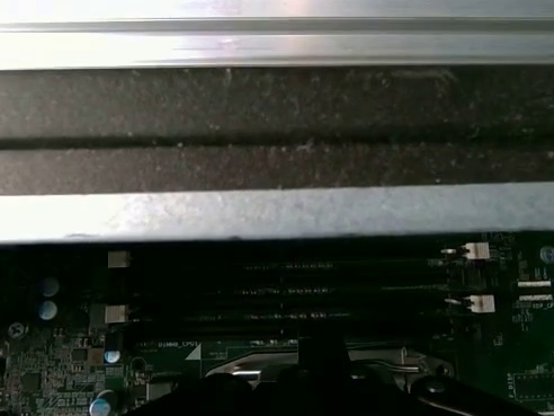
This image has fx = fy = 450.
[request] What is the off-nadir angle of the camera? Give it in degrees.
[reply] 12
